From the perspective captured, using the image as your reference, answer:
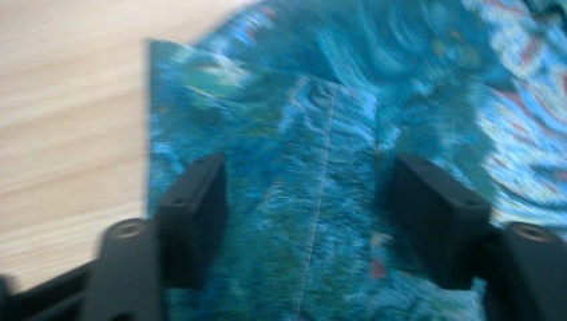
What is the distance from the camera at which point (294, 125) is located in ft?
0.357

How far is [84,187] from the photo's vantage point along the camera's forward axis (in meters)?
0.118

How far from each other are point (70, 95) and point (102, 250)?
11.4 centimetres

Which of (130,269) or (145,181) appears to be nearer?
(130,269)

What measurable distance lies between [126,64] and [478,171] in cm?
16.1

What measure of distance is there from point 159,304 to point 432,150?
10.0cm

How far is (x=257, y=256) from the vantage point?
0.098 meters

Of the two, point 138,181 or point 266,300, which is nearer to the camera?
point 266,300

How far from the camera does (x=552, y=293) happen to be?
0.049 m

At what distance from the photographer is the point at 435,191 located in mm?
72

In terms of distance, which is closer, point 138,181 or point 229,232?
point 229,232

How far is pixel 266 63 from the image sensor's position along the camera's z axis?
0.400 ft

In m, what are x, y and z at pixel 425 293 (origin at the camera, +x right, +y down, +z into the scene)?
(0.044, 0.041, 0.089)

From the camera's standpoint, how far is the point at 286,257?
0.318 ft

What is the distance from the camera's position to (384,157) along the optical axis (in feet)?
0.346

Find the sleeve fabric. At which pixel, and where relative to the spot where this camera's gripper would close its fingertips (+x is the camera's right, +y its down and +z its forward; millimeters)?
[321,121], offset (5, -22, -4)

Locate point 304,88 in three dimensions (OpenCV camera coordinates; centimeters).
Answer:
(0.8, -2.9, 11.5)

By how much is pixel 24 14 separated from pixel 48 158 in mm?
96
